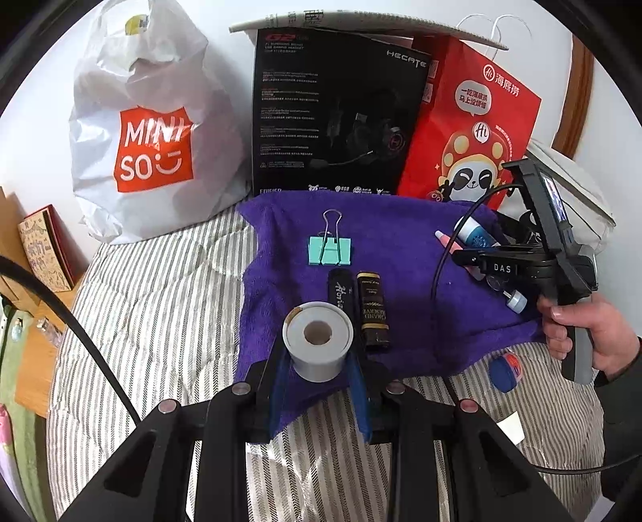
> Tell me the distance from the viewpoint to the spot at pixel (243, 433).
6.4 centimeters
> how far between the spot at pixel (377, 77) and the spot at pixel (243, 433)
33.0 centimeters
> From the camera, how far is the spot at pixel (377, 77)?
20.9 centimeters
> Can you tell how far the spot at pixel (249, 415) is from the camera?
7.0 centimeters
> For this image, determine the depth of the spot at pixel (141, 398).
14.0 centimeters
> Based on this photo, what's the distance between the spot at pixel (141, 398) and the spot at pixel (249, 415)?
14.3 centimeters
